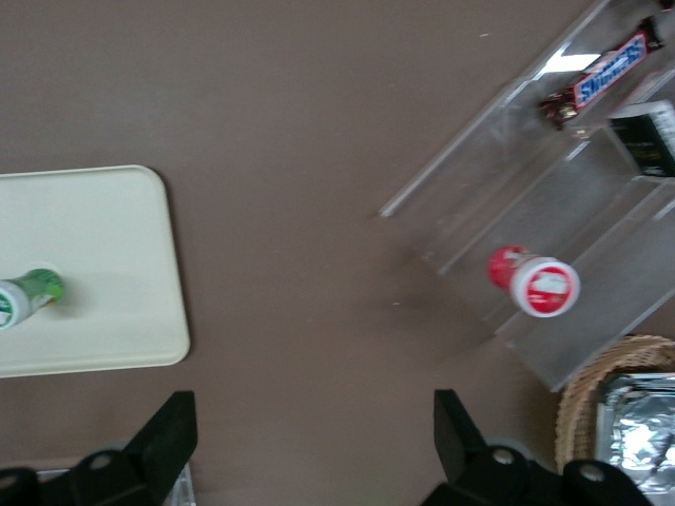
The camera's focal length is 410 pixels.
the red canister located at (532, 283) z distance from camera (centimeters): 36.5
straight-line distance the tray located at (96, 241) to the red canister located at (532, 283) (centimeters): 51.2
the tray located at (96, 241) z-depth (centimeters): 51.8
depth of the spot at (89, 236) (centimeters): 51.6
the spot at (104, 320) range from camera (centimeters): 54.1
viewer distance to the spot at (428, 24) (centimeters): 47.5
